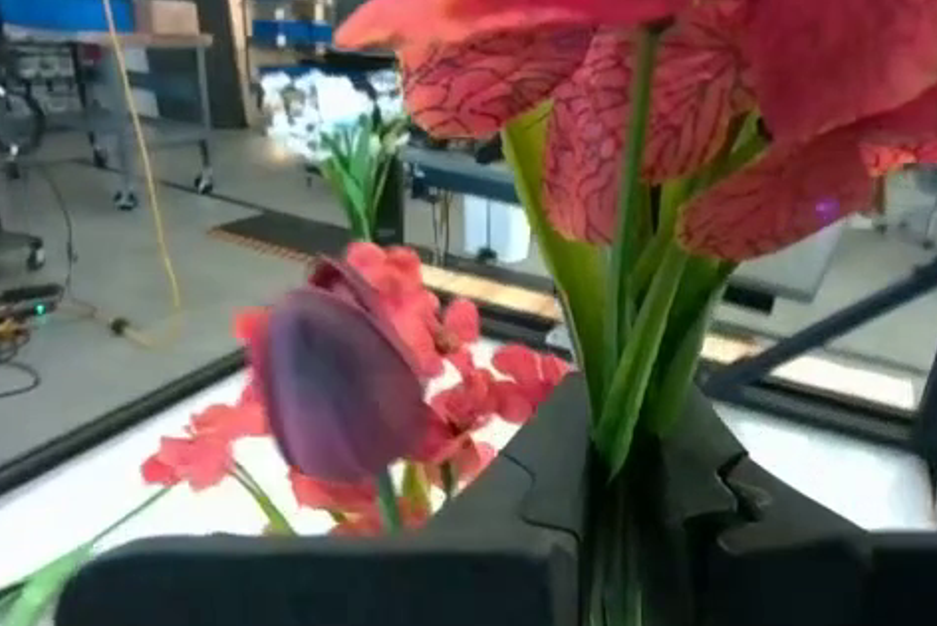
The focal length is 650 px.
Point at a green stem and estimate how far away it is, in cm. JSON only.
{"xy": [646, 46], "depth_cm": 7.1}
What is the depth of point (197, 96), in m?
4.154
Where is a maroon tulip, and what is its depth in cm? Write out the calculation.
Pixel: (332, 368)
Edge pixels: (284, 298), (384, 470)
Apparent size = sqrt((384 - 284)^2 + (470 - 298)^2) = 199 px
Physical size: about 4.4 cm
Depth = focal length * physical size / apparent size = 650 * 4.4 / 199 = 14.4 cm
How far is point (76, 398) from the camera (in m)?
2.060
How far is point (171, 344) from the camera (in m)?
2.424
